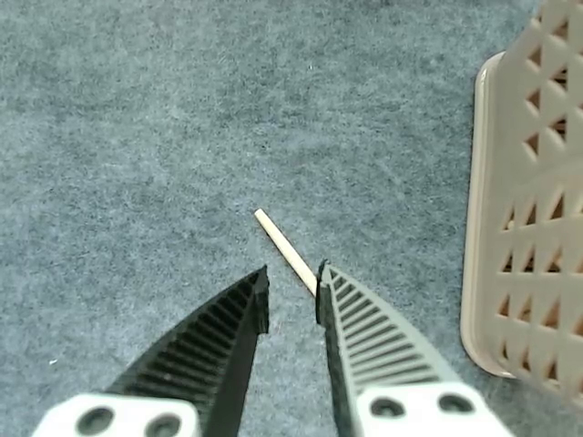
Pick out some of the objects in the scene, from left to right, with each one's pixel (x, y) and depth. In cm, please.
wooden stick: [293, 259], 18.3 cm
beige plastic basket: [522, 314], 13.1 cm

